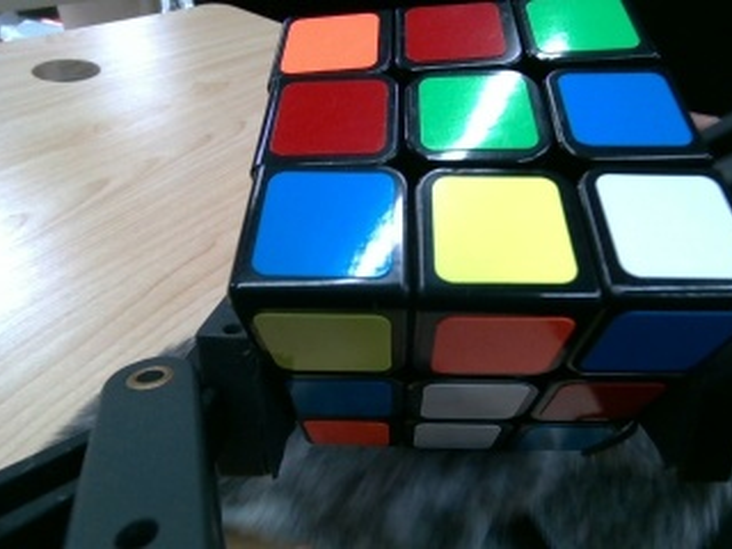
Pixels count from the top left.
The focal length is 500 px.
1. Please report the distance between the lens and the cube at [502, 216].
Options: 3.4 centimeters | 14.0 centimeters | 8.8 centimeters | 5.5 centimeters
5.5 centimeters
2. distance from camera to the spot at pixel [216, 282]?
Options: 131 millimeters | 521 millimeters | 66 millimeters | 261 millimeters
261 millimeters
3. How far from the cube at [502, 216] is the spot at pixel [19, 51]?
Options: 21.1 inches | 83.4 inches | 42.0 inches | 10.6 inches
21.1 inches
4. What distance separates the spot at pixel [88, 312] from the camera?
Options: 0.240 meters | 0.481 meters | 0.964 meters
0.240 meters
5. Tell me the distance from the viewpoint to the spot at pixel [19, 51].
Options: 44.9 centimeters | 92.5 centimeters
44.9 centimeters
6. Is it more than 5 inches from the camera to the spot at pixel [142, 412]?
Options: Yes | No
No
